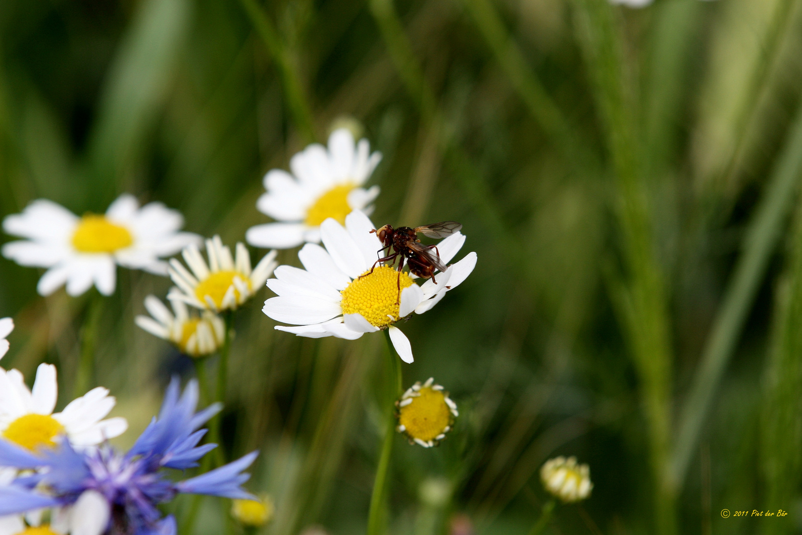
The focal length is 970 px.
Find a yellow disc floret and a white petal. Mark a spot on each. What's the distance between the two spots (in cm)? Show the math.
Yellow disc floret: at (375, 295), depth ≈ 12.5 cm
White petal: at (301, 309), depth ≈ 12.7 cm
Difference in the image plane ≈ 1.0 cm
Depth difference = 12.7 − 12.5 = 0.2 cm
Total distance = √(difference in the image plane² + depth difference²) = √(1.0² + 0.2²) = 1.0 cm
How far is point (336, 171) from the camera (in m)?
0.173
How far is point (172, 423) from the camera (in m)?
0.098
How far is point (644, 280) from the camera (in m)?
0.153
